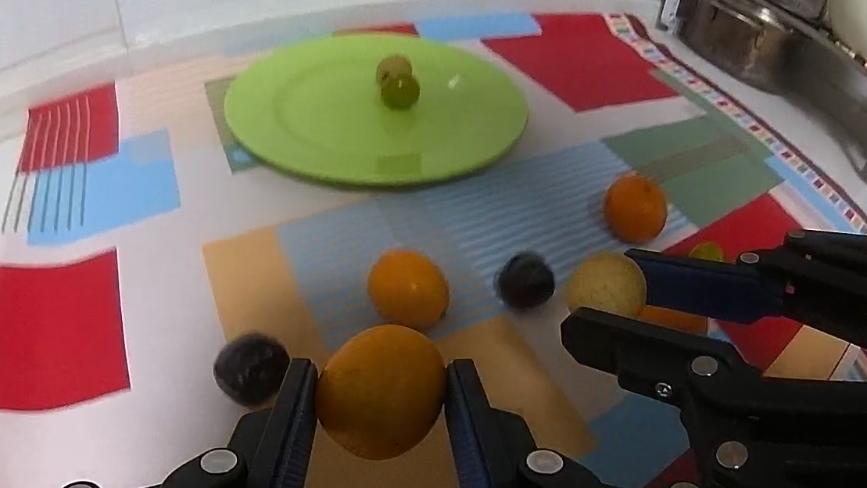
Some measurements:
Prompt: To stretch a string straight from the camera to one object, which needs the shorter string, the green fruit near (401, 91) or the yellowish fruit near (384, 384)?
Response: The yellowish fruit.

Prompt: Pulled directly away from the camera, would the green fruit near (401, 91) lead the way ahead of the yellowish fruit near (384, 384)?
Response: Yes.

